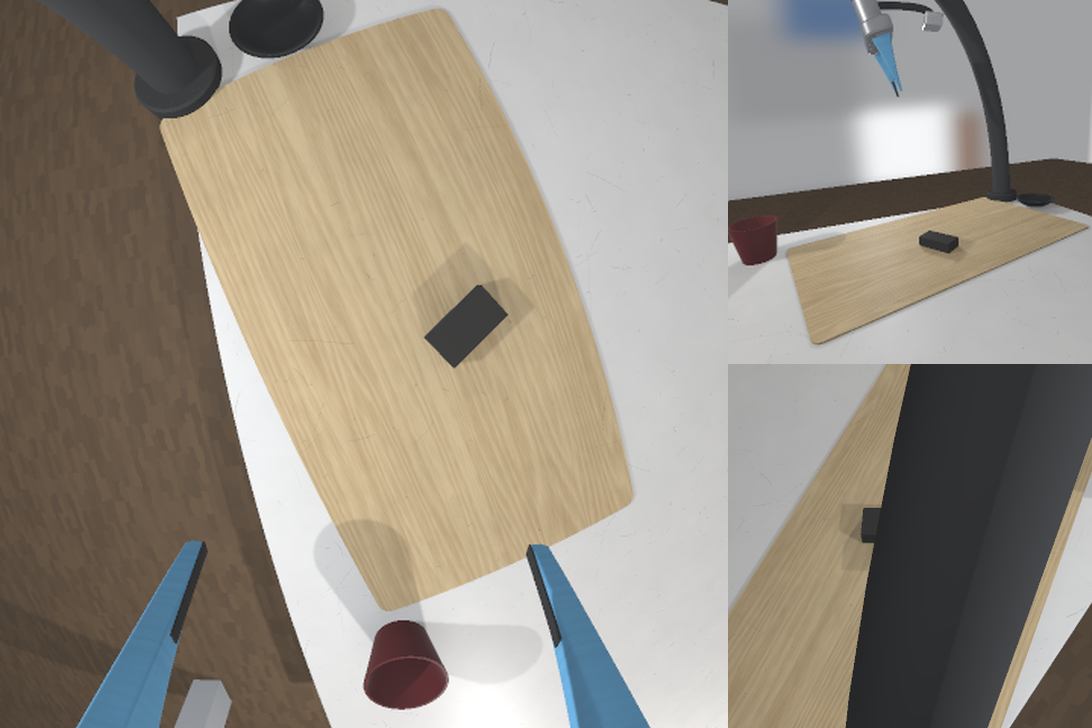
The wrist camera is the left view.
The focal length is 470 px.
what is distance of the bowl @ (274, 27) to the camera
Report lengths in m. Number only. 0.377
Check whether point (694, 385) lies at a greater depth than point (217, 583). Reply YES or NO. NO
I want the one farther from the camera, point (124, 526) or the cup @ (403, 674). point (124, 526)
